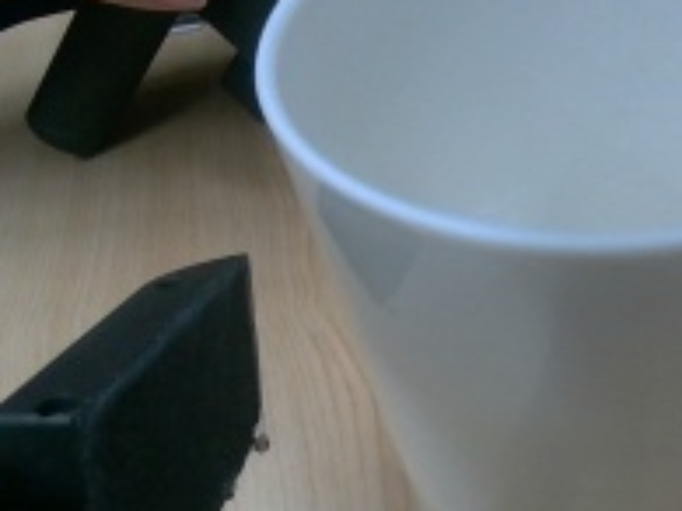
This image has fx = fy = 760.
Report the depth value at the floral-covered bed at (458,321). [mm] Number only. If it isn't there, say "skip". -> skip
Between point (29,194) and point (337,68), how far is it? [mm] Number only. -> 174
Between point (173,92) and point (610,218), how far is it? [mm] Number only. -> 188
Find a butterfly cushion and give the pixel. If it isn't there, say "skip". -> skip
